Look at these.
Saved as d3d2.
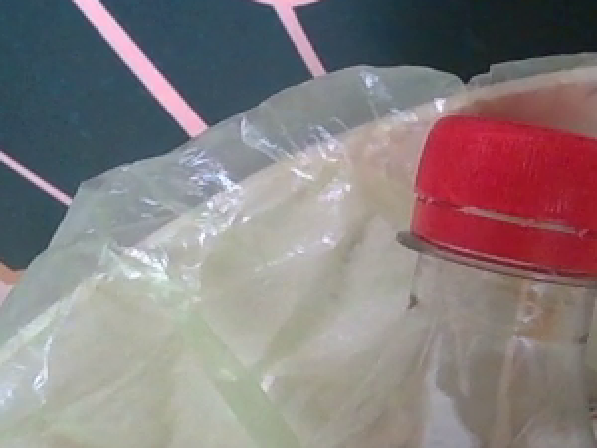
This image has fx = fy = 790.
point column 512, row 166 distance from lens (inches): 4
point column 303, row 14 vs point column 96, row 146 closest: point column 303, row 14
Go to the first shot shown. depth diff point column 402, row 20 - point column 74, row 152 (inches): -3
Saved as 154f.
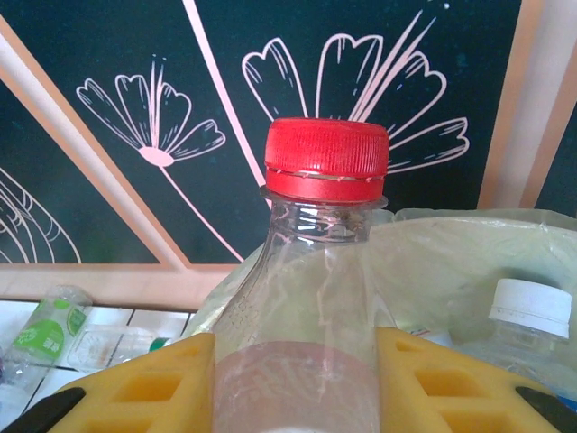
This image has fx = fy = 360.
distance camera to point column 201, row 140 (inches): 11
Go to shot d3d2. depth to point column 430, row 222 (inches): 4
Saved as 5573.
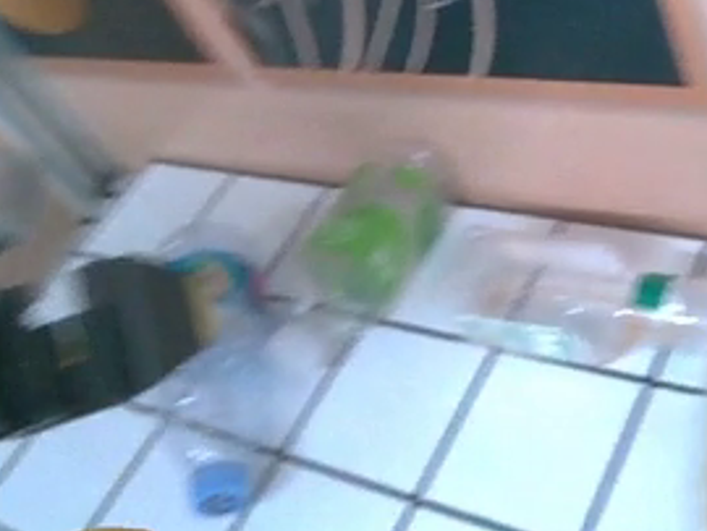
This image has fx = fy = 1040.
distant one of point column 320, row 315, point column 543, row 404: point column 320, row 315
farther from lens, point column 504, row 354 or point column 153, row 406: point column 153, row 406
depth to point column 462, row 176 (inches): 27
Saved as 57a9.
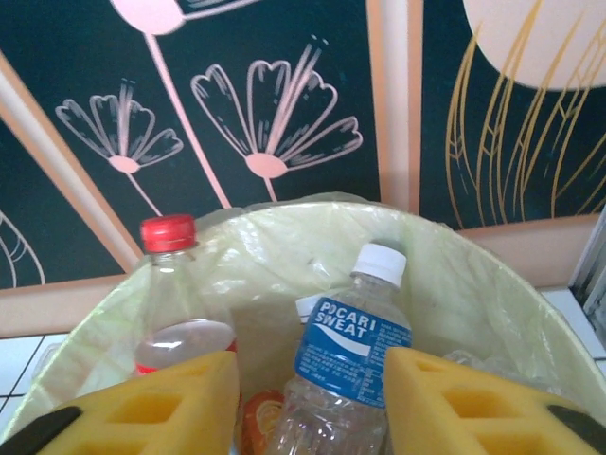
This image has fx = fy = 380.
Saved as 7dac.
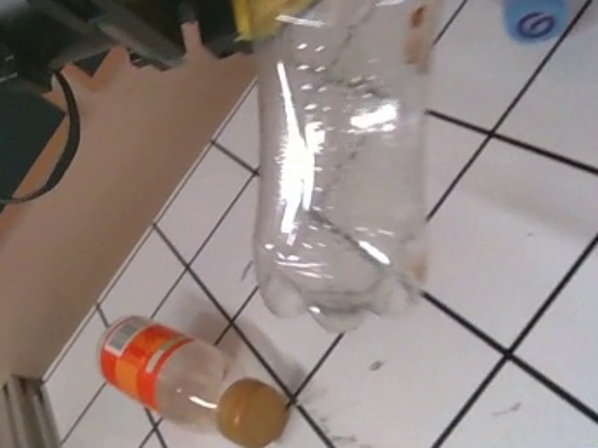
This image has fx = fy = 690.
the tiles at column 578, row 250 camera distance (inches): 14
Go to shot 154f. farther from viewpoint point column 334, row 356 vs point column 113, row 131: point column 113, row 131
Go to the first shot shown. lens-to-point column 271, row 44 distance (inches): 10
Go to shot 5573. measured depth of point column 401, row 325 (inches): 26
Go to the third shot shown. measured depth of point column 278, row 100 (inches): 28
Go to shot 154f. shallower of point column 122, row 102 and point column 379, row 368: point column 379, row 368
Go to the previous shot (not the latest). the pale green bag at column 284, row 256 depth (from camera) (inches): 11
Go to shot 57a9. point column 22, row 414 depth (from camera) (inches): 7
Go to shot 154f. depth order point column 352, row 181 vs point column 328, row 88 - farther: point column 328, row 88
